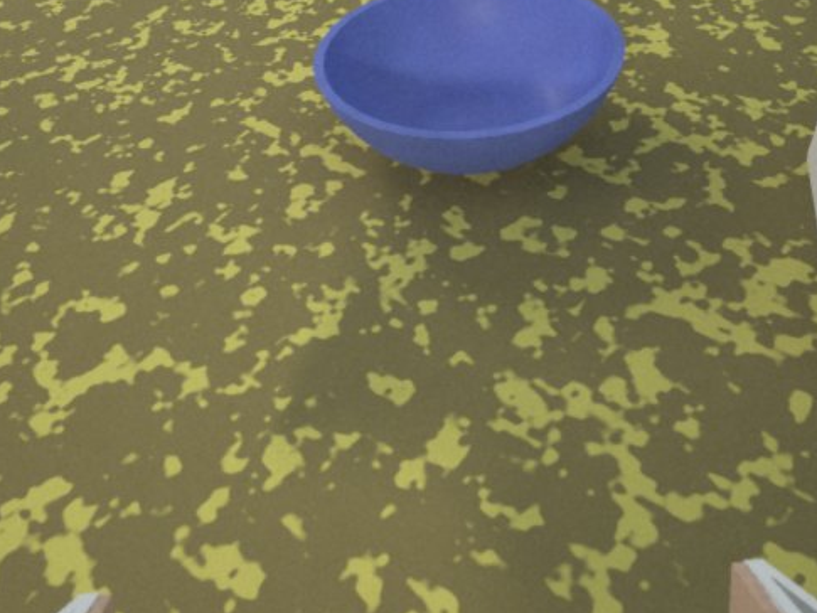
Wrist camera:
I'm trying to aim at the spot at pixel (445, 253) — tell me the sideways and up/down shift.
right 0.007 metres and up 0.031 metres
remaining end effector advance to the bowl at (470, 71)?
0.162 metres
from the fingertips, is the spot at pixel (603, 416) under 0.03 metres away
no
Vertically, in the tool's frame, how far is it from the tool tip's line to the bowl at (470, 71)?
up 0.080 metres
